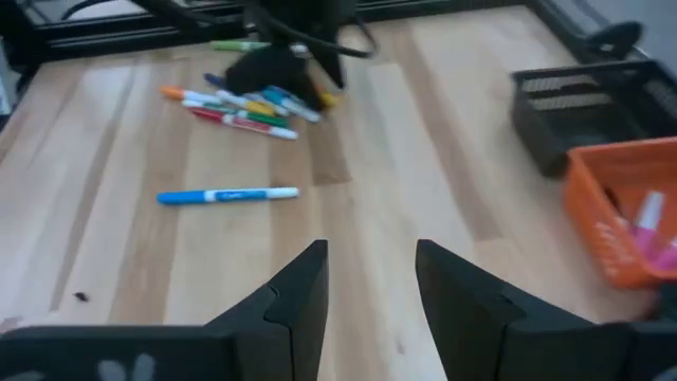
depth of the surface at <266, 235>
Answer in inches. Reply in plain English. Relative to the camera, the surface at <266, 235> sits at a depth of 12.3 inches.
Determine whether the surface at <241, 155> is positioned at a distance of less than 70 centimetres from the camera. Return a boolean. true
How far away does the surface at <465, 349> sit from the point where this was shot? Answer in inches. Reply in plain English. The surface at <465, 349> appears at a camera distance of 2.9 inches.
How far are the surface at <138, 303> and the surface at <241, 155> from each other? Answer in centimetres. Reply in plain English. The direct distance between the surface at <138, 303> and the surface at <241, 155> works out to 17.0 centimetres.
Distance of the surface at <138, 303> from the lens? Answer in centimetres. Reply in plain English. The depth of the surface at <138, 303> is 28.2 centimetres.
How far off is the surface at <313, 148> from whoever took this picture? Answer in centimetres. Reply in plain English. Looking through the camera, the surface at <313, 148> is about 37.1 centimetres away.
